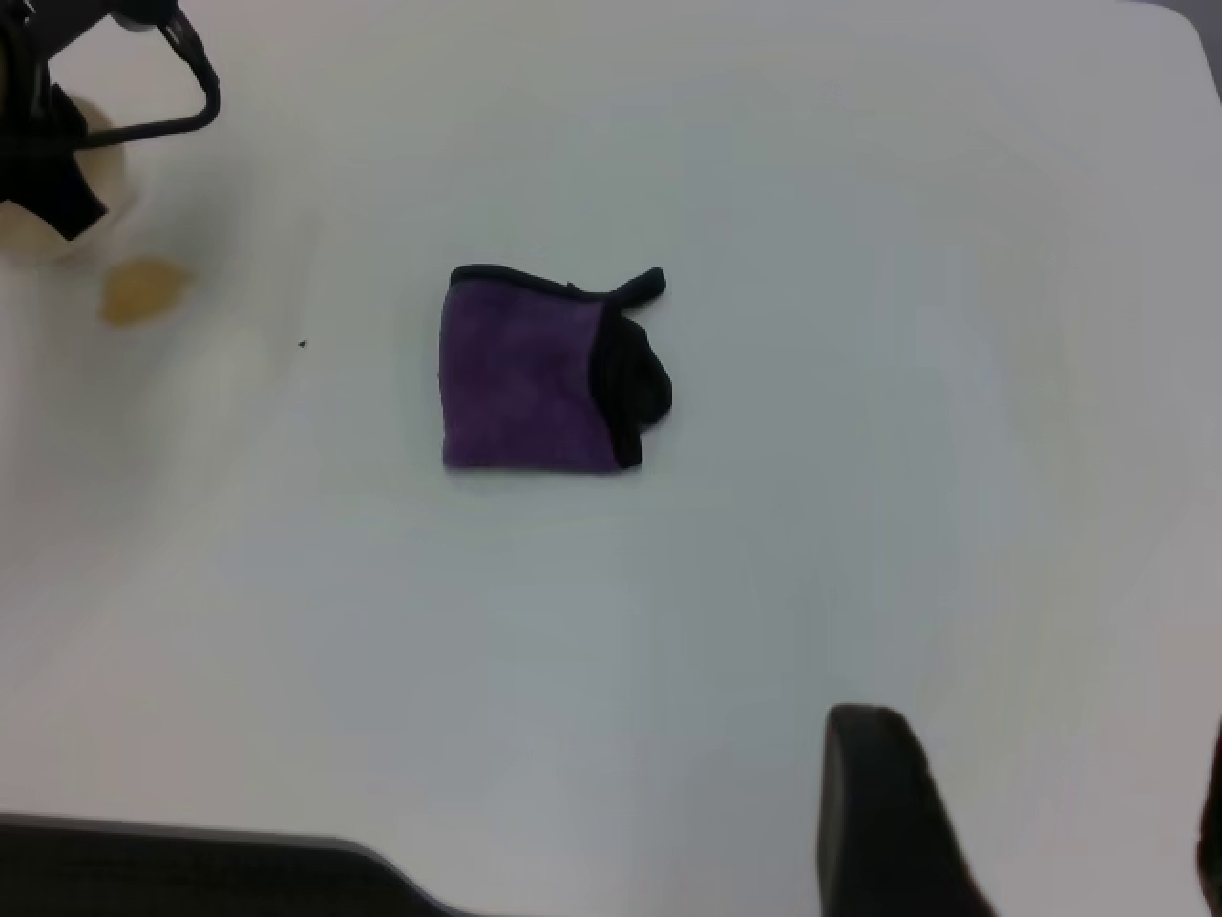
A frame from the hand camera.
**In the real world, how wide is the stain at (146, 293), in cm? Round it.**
4

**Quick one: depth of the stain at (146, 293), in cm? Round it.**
61

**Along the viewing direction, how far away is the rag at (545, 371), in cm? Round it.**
57

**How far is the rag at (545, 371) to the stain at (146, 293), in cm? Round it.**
22

